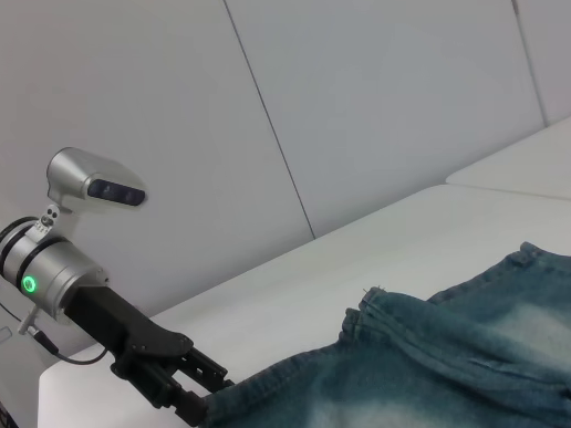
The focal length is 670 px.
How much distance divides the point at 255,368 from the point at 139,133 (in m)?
0.382

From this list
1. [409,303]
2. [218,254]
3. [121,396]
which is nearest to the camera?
[409,303]

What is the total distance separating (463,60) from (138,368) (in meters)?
0.673

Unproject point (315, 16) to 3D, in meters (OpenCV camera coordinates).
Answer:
(0.040, -0.264, 0.900)

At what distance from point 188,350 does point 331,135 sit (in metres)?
0.460

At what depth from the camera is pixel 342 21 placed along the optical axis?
0.911m

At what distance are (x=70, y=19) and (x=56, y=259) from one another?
15.04 inches

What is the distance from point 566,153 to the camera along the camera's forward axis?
0.876 m

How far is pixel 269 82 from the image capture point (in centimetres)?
89.8

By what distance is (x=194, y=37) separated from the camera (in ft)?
2.820

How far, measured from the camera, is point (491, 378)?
43.6cm

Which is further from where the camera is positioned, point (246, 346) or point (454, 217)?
point (454, 217)

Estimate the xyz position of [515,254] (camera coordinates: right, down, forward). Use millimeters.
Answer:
(209, 37, 617)

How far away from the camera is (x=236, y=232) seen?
0.920 metres

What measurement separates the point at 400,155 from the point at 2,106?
531 mm

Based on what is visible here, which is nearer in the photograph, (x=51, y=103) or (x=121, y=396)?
(x=121, y=396)

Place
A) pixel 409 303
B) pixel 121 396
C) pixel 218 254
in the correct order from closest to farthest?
pixel 409 303, pixel 121 396, pixel 218 254

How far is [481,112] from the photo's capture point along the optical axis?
993 millimetres

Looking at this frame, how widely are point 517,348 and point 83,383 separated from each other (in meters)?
0.485

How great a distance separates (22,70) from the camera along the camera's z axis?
2.649 feet

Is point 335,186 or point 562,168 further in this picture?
point 335,186

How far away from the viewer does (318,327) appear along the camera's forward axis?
2.139ft

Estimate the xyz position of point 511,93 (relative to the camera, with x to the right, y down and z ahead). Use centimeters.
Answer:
(33.2, -17.7, 100.1)
